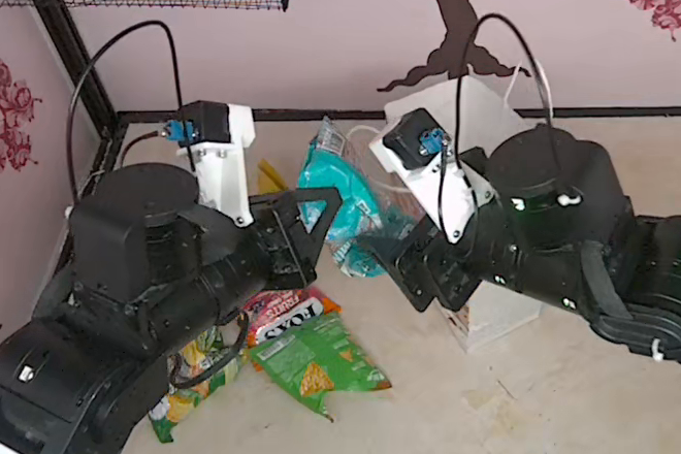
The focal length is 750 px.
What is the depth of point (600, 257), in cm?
43.7
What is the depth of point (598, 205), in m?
0.43
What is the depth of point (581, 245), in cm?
45.0
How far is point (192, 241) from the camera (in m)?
0.45
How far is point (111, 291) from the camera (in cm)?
42.7
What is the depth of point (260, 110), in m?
1.29
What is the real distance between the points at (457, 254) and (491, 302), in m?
0.21
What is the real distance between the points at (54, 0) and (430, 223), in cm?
81.4
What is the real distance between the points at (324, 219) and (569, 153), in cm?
24.6
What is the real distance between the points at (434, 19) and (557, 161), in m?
0.79
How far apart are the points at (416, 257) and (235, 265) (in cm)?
12.4
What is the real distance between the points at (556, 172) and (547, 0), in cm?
76.6
